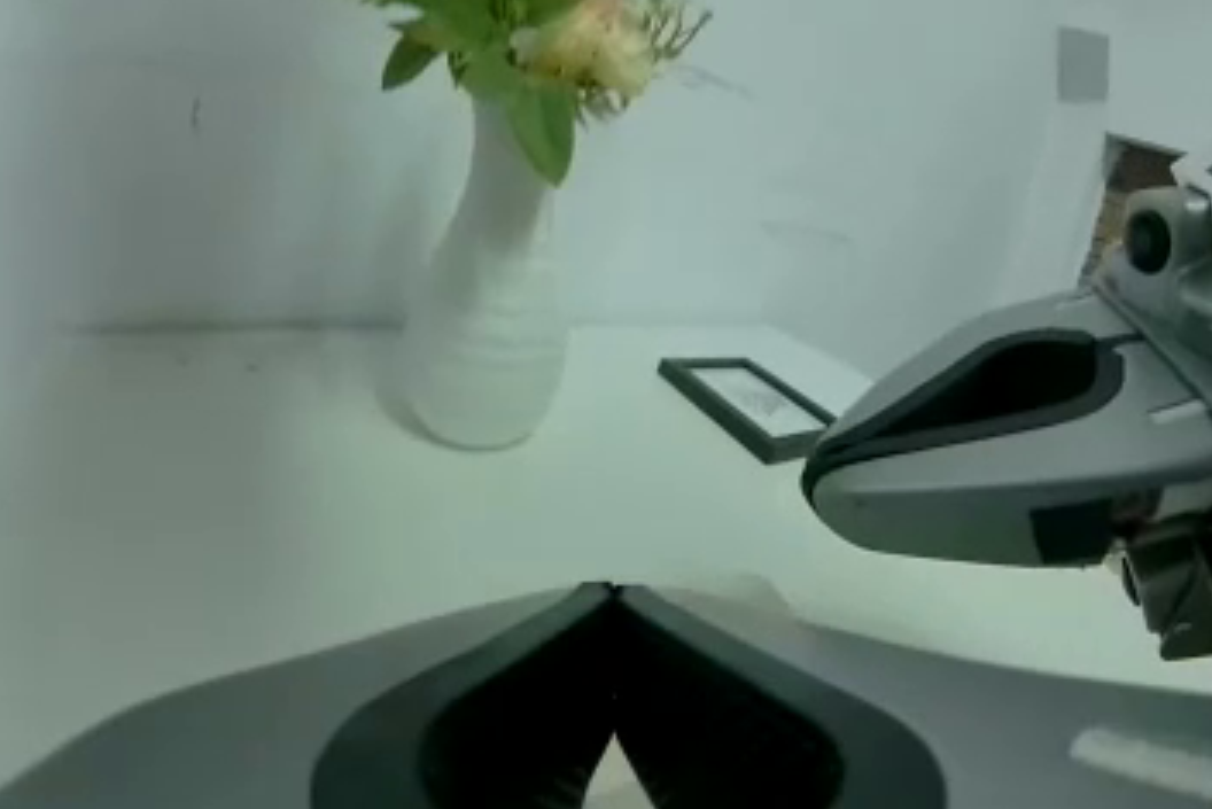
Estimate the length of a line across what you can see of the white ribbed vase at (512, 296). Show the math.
True size ~ 8.5 cm
Edges: (423, 263), (565, 316)
Apparent size = sqrt((565 - 423)**2 + (316 - 263)**2) = 152 px
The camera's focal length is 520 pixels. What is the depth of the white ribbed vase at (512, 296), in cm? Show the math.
Distance = focal length * true size / apparent size = 520 * 8.5 / 152 = 29.1 cm
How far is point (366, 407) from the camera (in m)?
0.316
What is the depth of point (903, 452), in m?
0.120
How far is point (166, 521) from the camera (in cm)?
19.0
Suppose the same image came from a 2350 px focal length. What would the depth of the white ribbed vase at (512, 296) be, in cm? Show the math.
Distance = focal length * true size / apparent size = 2350 * 8.5 / 152 = 131.4 cm
